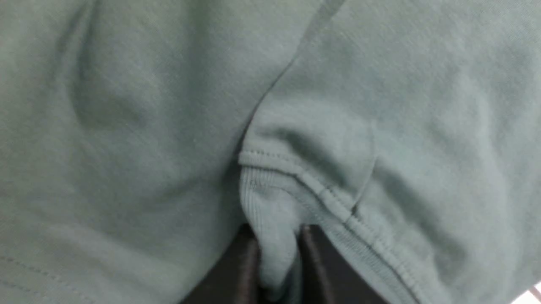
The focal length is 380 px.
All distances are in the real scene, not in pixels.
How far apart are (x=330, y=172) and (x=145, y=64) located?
58mm

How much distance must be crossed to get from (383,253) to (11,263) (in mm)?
106

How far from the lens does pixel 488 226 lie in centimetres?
12.1

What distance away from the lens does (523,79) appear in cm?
11.3

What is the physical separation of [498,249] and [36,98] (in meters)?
0.143

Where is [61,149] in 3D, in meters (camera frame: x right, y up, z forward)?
(-0.057, 0.002, 0.103)

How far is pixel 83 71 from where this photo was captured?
99 mm

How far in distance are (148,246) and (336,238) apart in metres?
0.056

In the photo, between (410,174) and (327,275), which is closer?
(327,275)

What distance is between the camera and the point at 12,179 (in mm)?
102

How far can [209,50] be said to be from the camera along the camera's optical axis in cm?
9.9

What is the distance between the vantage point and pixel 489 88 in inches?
4.43

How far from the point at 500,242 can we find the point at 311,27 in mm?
91

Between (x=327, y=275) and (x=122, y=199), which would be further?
(x=122, y=199)

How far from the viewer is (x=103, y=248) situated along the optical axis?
0.112 metres

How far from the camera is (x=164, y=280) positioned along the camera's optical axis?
11.6 centimetres

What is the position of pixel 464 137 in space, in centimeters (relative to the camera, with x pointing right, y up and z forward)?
(5.7, 0.6, 11.3)

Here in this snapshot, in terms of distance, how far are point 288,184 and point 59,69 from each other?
67mm

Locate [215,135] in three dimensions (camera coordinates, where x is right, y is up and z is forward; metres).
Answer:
(-0.016, 0.006, 0.105)

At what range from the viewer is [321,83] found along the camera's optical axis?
106 mm

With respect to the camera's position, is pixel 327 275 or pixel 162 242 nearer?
pixel 327 275
